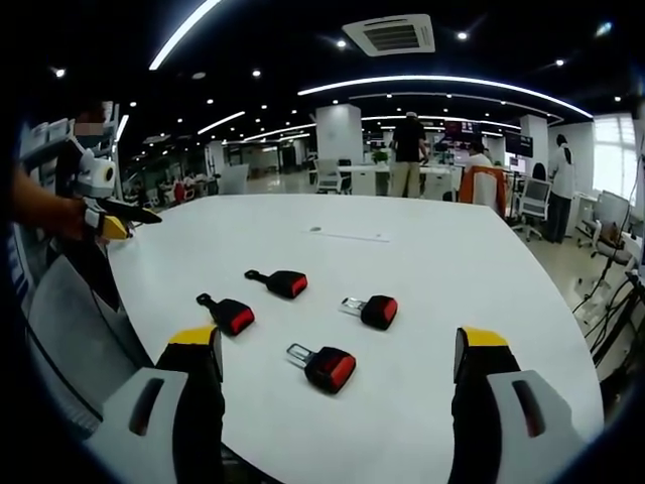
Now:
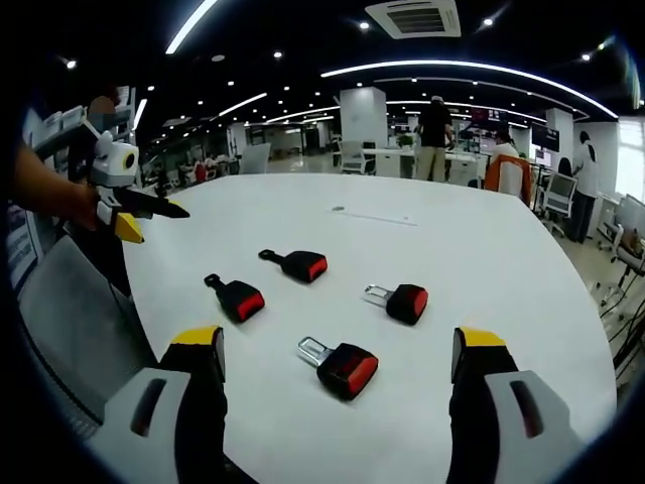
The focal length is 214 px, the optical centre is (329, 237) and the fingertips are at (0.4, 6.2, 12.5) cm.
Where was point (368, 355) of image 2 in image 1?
[346, 355]
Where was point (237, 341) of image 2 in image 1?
[231, 352]
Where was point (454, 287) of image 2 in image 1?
[423, 296]
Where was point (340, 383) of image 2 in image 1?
[324, 379]
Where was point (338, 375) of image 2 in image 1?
[322, 372]
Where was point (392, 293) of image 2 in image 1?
[365, 304]
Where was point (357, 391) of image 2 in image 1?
[340, 386]
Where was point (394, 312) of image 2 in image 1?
[368, 319]
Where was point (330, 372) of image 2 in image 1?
[315, 370]
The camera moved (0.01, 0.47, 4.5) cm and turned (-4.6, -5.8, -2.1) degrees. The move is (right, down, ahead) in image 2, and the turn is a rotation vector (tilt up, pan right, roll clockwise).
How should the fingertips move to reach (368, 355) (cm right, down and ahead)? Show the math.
Match in image 1: (346, 355)
Lens distortion: large, but it has little effect on this depth
Without the rotation = (346, 355) rotated by (4.6, 5.8, 2.1) degrees = (363, 336)
Disparity in y = 336 - 355 = -19 px
Pixels from centre = 336 - 237 = 99 px
Depth = (focal length * move down - pixels from centre * move ahead) / disparity = (214 * 0.47 - 99 * 4.5) / (-19) = (100.58 - 445.5) / (-19) = -344.92 / (-19) = 18.2 cm
Right of the camera ~ 3.8 cm
Down from the camera ~ 11.4 cm
From the fingertips = (right, down, depth) - fingertips = (3.8, 11.4, 18.2) - (0.4, 6.2, 12.5) = (3.4, 5.2, 5.7) cm
Between the fingers? no
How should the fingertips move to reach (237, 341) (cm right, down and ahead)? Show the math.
Match in image 1: (231, 352)
Lens distortion: too large to triangulate
Depth by eye ~ 23.8 cm
Right of the camera ~ -12.1 cm
Down from the camera ~ 13.7 cm
From the fingertips = (right, down, depth) - fingertips = (-12.1, 13.7, 23.8) - (0.4, 6.2, 12.5) = (-12.5, 7.5, 11.3) cm
Between the fingers? no
